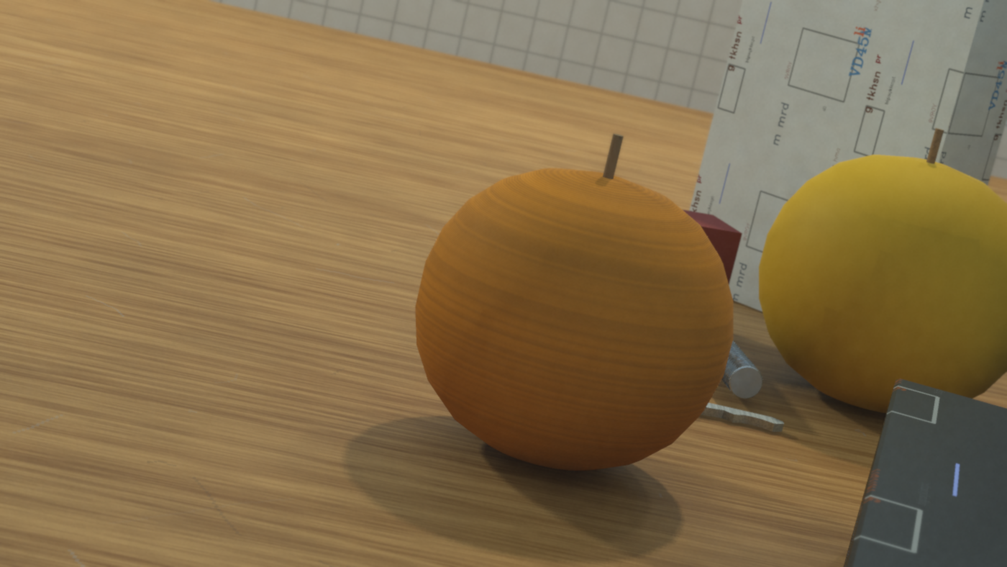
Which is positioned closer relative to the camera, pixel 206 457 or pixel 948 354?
pixel 206 457

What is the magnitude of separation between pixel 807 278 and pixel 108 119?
0.322 meters

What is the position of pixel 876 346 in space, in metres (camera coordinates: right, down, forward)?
(0.105, 0.018, 0.553)

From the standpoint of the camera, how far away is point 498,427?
440mm

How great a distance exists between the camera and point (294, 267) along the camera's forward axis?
59.8 centimetres

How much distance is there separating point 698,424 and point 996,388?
0.172 metres

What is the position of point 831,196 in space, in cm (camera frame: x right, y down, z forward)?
(9.4, -2.5, 56.5)

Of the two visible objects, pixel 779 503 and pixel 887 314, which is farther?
pixel 887 314

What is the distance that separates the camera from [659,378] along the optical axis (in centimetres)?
43.2

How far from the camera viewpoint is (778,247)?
57.4cm

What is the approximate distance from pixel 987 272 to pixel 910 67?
120mm

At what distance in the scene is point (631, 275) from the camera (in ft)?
1.405

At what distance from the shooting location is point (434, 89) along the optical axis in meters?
1.075

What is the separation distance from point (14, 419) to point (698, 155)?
0.690 metres

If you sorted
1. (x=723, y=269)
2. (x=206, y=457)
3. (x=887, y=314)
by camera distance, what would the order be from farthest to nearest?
(x=887, y=314), (x=723, y=269), (x=206, y=457)

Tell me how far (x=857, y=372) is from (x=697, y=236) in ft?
0.431

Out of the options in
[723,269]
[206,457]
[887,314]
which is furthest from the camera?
[887,314]

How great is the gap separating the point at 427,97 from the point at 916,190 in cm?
51.0

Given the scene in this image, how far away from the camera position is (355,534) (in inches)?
15.34

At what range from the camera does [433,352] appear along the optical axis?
446mm

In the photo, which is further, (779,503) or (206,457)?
(779,503)

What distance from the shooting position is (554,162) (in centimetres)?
92.0

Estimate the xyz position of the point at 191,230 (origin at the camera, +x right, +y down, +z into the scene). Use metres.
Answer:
(-0.097, -0.017, 0.614)
